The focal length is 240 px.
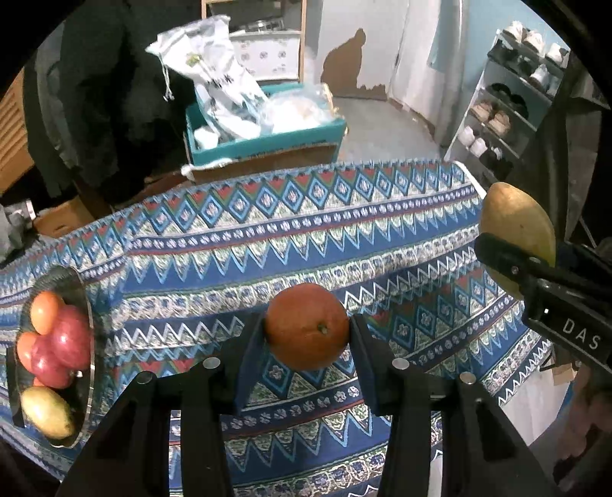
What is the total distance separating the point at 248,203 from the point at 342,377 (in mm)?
236

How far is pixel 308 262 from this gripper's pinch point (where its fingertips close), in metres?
0.149

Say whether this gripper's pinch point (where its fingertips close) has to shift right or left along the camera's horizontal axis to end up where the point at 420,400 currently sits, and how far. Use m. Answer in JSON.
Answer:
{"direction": "right", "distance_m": 0.034}

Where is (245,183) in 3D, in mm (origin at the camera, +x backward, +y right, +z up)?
(-301, -80, 101)

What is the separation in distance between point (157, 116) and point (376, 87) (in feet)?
5.432

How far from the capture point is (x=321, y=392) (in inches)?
7.84

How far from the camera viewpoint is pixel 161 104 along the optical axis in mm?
387

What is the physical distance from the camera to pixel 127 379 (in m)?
0.157

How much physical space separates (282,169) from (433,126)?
141.3cm

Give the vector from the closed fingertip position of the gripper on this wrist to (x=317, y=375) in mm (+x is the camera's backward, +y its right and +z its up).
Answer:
(-79, 13, -81)

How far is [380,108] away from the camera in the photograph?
138.5 centimetres

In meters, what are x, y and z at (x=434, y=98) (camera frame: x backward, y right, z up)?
(-1.164, 0.906, 1.109)

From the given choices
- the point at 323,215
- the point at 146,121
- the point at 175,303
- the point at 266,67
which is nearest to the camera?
the point at 175,303

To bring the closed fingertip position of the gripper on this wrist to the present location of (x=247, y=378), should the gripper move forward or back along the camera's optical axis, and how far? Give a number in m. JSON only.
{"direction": "back", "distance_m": 0.055}

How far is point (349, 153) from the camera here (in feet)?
3.362

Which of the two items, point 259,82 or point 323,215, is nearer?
point 323,215

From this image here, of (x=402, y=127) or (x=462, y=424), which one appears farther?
(x=402, y=127)

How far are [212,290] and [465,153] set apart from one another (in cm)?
128.1

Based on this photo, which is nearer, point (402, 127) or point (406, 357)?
point (406, 357)

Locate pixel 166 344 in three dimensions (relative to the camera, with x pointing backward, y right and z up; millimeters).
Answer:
(-192, -136, -86)

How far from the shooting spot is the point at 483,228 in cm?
12.0

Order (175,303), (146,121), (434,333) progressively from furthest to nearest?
1. (146,121)
2. (434,333)
3. (175,303)

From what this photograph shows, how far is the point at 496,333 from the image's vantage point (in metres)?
0.231

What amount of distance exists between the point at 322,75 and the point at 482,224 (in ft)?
5.455

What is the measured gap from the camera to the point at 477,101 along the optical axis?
68.6 centimetres

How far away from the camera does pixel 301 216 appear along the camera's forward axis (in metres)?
0.303

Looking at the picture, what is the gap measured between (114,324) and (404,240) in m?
0.392
